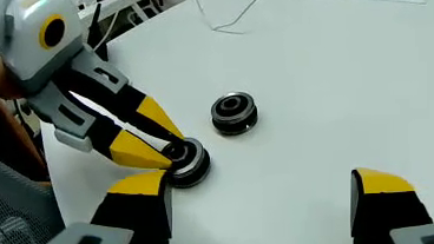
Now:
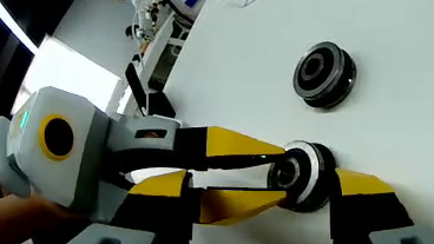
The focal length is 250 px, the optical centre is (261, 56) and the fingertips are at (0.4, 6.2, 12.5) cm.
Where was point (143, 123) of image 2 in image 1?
[104, 64]
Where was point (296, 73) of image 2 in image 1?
[219, 100]
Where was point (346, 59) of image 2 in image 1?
[253, 112]
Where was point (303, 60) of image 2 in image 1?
[228, 96]
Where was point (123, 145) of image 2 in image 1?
[81, 69]
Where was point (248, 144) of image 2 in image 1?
[165, 121]
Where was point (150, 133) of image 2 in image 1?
[105, 74]
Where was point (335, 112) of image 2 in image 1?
[226, 139]
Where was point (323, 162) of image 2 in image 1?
[201, 161]
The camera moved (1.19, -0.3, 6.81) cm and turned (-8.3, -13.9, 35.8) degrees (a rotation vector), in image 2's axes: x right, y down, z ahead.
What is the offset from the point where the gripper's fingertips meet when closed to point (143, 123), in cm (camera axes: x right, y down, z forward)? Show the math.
Same point in image 1: (104, 64)
Lens distortion: too large to triangulate
Depth ≈ 15.8 cm
Right of the camera ≈ -8.4 cm
Down from the camera ≈ 4.7 cm
Offset = (right, down, depth) − fingertips = (-8.4, 4.7, 15.8) − (0.4, 6.2, 12.5) = (-8.8, -1.5, 3.3) cm
Between the fingers? no
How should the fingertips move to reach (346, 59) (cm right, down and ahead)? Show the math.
Same point in image 1: (253, 112)
Lens distortion: too large to triangulate
Depth ≈ 14.9 cm
Right of the camera = (x − centre x) × depth ÷ focal length = (346 − 261) × 14.9 ÷ 250 = 5.1 cm
Down from the camera = (y − centre y) × depth ÷ focal length = (59 − 56) × 14.9 ÷ 250 = 0.2 cm
Offset = (right, down, depth) − fingertips = (5.1, 0.2, 14.9) − (0.4, 6.2, 12.5) = (4.7, -6.0, 2.4) cm
Between the fingers? no
